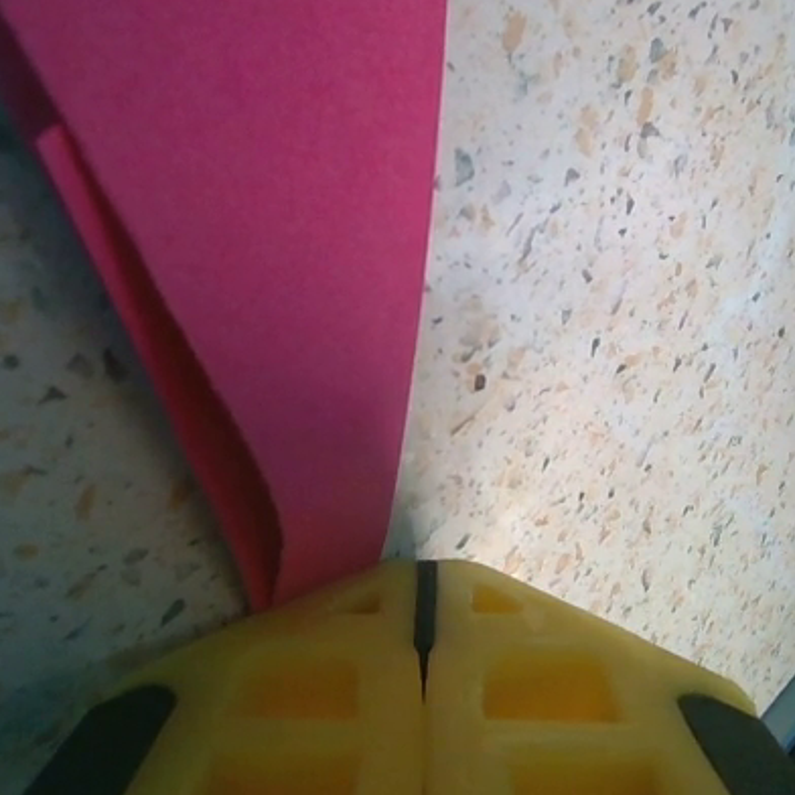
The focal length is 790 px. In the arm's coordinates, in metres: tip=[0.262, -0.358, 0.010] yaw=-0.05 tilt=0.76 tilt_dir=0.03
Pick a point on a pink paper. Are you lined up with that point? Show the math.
Pink paper: pixel (203, 11)
Spot straight below the gripper: (410, 592)
Gap right in the picture ≈ -0.020 m
Gap up in the picture ≈ 0.066 m
Picture right, in the arm's axes = (cos(yaw), sin(yaw)) = (cos(-0.05), sin(-0.05)) = (0.999, -0.050)
Picture up, in the arm's axes = (-sin(yaw), cos(yaw)) = (0.050, 0.999)
Move = gap right × picture right + gap up × picture up = -0.020 × (0.999, -0.050) + 0.066 × (0.050, 0.999) = (-0.017, 0.067) m
Goal = tip + move = (0.262, -0.358) + (-0.017, 0.067) = (0.245, -0.291) m
Distance to move = √((-0.017)² + 0.067²) = 0.069 m
Lined up (within 0.02 m)? 0.069 ≥ 0.02, so no
